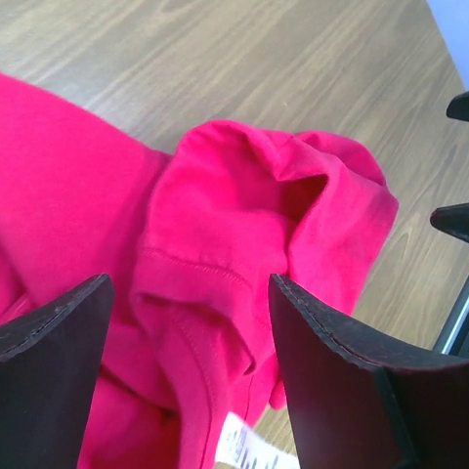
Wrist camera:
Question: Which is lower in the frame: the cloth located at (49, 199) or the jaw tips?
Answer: the jaw tips

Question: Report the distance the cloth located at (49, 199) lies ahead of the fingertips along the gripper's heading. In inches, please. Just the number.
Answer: 1.5

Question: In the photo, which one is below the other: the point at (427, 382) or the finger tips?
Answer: the point at (427, 382)

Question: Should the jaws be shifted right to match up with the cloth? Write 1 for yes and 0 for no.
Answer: 0

